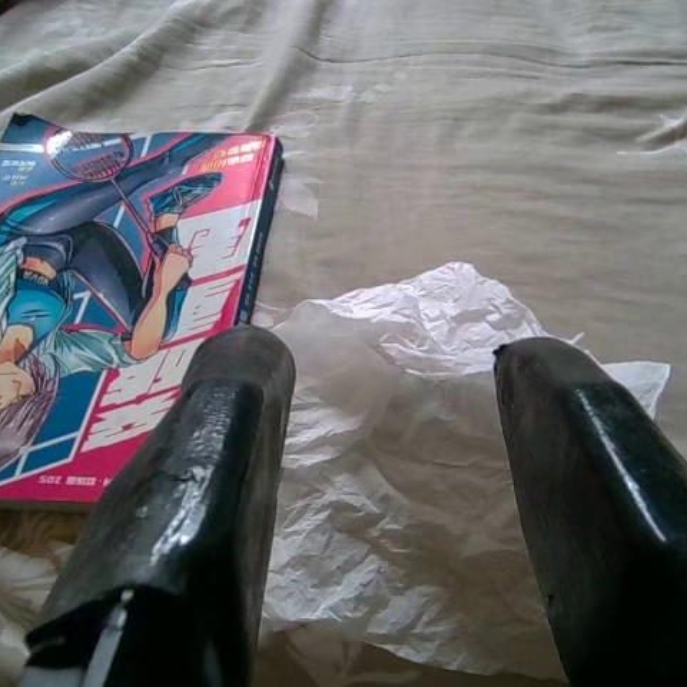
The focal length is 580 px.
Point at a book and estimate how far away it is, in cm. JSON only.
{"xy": [95, 254], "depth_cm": 27.5}
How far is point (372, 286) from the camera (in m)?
0.275
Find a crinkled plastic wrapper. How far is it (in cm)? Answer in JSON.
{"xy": [400, 557], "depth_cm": 21.4}
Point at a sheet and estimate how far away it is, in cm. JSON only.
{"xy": [623, 156], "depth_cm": 34.4}
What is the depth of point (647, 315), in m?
0.275
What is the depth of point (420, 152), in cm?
33.8
